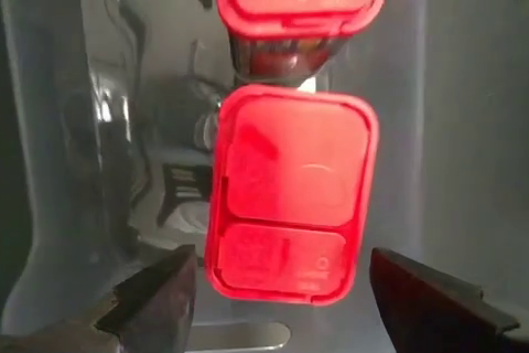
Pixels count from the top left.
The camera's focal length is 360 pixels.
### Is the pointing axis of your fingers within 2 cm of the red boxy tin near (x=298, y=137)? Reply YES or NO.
NO

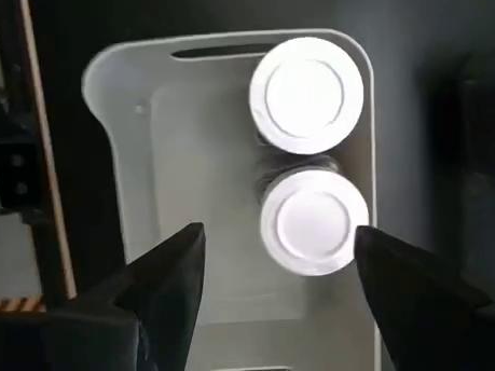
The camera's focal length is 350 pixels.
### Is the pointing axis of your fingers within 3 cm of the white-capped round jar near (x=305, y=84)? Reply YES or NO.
NO

